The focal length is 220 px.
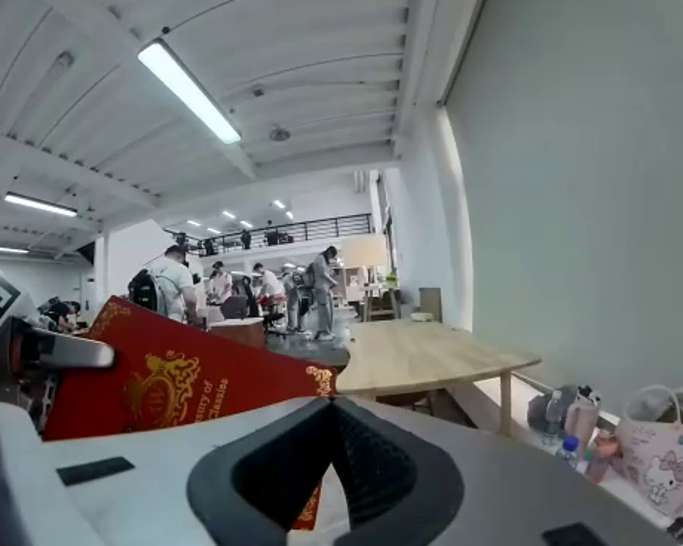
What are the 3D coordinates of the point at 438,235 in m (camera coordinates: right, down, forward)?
(0.818, -0.324, 1.811)

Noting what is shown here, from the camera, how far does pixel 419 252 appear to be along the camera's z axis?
8.076 ft

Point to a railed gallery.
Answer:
(276, 230)

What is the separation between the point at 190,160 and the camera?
2.47 meters

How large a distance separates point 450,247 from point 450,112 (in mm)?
1146

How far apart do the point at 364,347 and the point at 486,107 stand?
5.389ft

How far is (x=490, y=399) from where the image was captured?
1.02 metres

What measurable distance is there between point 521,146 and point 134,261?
608.3cm

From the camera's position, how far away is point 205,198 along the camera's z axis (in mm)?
2991

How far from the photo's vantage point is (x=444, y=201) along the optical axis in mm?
1627

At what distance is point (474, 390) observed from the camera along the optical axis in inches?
48.72

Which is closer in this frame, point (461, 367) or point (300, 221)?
point (461, 367)

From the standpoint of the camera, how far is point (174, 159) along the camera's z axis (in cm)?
232.8

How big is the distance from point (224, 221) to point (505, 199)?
5129 mm

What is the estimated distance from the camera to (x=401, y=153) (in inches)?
103.16

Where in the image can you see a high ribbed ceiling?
[285,5]

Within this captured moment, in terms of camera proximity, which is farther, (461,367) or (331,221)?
(331,221)

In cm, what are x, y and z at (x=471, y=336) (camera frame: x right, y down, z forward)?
(75.3, 35.5, 116.7)

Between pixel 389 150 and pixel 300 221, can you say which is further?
pixel 300 221
